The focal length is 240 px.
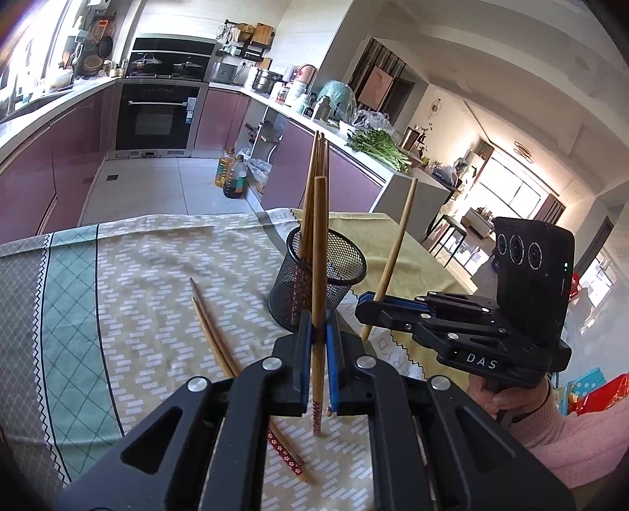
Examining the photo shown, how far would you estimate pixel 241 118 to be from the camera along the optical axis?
6.290 feet

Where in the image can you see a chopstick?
(319, 252)

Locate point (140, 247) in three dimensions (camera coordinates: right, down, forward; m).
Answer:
(-0.231, -0.010, 0.257)

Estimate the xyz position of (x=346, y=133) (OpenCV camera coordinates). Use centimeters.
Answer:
(14.3, -57.2, 103.6)

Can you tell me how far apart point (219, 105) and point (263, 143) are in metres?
0.788

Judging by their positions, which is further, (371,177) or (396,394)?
(371,177)

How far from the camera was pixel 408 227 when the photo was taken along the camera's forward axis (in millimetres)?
1150

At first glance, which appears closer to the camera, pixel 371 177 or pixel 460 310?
pixel 460 310

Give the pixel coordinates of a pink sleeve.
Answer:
(578, 429)

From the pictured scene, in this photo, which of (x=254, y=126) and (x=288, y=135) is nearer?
(x=288, y=135)

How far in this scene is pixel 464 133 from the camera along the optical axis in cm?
492.2

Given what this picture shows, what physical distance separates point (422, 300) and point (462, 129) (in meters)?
6.712

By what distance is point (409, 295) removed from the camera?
41.3 cm

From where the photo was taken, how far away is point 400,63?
2963 mm

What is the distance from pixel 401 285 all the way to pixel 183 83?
2.311 metres

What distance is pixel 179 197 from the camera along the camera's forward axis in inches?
61.40

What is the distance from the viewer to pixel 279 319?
0.893 ft

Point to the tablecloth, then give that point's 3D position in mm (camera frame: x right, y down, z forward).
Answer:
(138, 295), at (-200, 46, 215)

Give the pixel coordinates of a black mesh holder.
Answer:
(342, 267)

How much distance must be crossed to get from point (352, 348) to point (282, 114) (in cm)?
166.2

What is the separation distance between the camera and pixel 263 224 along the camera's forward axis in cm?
40.8
